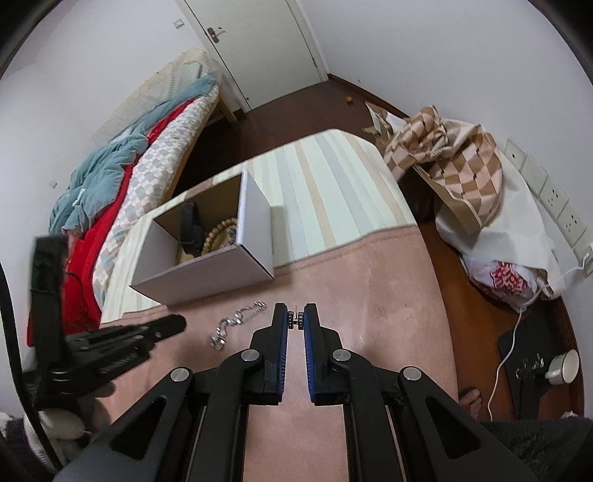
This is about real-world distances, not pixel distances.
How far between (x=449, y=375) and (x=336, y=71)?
2272mm

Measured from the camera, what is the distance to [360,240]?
236 mm

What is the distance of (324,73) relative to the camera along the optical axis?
69.97 inches

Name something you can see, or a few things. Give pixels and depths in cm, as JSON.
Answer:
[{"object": "striped cloth", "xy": [334, 185], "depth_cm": 29.3}, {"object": "pink cloth", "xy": [371, 297], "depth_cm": 20.1}]

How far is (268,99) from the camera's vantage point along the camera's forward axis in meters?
1.940

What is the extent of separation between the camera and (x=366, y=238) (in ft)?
0.769

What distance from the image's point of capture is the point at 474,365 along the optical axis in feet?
1.342

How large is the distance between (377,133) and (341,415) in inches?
33.91

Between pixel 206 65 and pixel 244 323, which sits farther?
pixel 206 65

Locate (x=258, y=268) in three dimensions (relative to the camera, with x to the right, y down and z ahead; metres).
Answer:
(-0.036, 0.017, 0.228)

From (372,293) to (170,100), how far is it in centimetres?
215.5

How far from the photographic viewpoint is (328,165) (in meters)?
0.317

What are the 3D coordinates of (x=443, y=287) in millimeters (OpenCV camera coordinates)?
(434, 103, 562)

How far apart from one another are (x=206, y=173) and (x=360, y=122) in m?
1.100

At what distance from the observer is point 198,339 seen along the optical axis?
0.795ft

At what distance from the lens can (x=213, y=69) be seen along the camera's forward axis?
1.478 metres
